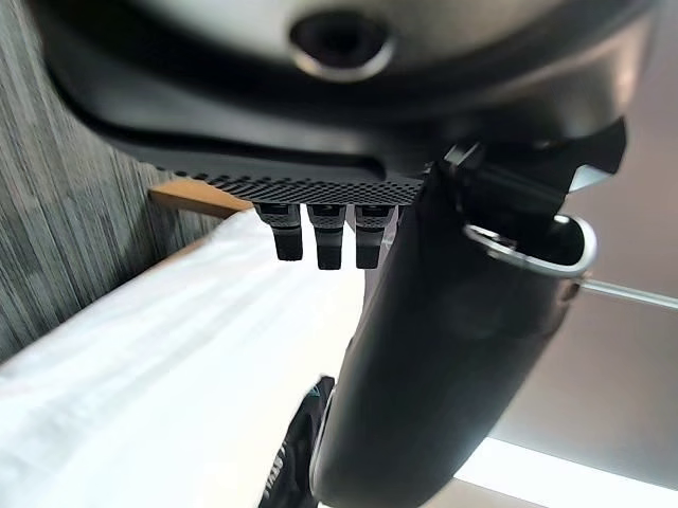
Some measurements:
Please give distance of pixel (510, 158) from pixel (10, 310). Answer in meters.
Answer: 0.948 meters
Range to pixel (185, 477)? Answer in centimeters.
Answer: 29.5 centimeters
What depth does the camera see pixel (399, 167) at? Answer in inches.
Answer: 2.4 inches
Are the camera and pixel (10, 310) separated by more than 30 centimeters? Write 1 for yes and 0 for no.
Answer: 1
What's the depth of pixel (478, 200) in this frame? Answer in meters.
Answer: 0.059 meters
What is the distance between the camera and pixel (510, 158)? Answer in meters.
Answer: 0.057 meters
